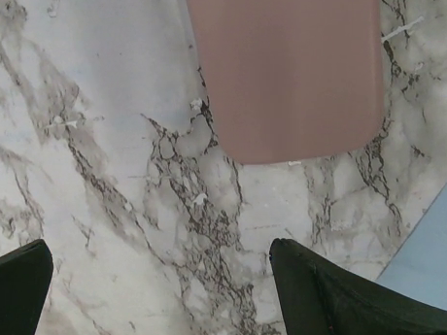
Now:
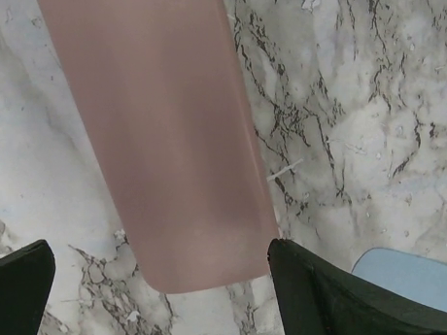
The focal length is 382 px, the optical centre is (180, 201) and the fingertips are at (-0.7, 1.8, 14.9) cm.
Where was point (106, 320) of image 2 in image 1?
[171, 202]
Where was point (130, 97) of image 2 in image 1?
out of view
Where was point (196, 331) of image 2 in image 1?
[265, 221]
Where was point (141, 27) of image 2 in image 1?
out of view
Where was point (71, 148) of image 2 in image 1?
out of view
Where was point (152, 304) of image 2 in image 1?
[221, 186]
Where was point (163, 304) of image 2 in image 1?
[234, 188]
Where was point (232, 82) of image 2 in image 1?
out of view
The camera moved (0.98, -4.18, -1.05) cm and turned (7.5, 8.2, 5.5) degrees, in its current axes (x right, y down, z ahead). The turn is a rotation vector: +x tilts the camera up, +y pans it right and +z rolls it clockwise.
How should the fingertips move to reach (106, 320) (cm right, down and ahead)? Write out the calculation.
Match in image 1: (171, 202)
Lens distortion: small
Without the rotation = (171, 202) rotated by (-7.5, -8.2, -5.5) degrees = (118, 256)
Parallax in y = 256 - 320 = -64 px
Pixels from centre = 256 - 201 = 55 px
Depth = (focal length · move down - pixels from centre · move ahead) / parallax = (382 · (-4.18) - 55 · (-1.05)) / (-64) = (-1596.76 - (-57.75)) / (-64) = -1539.01 / (-64) = 24.0 cm
Right of the camera = (x - centre x) · depth / focal length = (106 - 180) · 24.0 / 382 = -4.6 cm
Down from the camera = (y - centre y) · depth / focal length = (320 - 201) · 24.0 / 382 = 7.5 cm
Offset = (right, down, depth) - fingertips = (-4.6, 7.5, 24.0) - (-0.7, 1.8, 14.9) = (-3.9, 5.7, 9.1) cm
Would the fingertips close on that exact spot? no
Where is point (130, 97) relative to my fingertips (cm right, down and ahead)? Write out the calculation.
Match in image 1: out of view, so can't triangulate
Depth by eye ≈ 15.4 cm
Right of the camera = (x - centre x) · depth / focal length = (130 - 180) · 15.4 / 382 = -2.0 cm
Down from the camera = (y - centre y) · depth / focal length = (97 - 201) · 15.4 / 382 = -4.2 cm
Offset = (right, down, depth) - fingertips = (-2.0, -4.2, 15.4) - (-0.7, 1.8, 14.9) = (-1.3, -6.0, 0.5) cm
Would the fingertips close on that exact spot? no
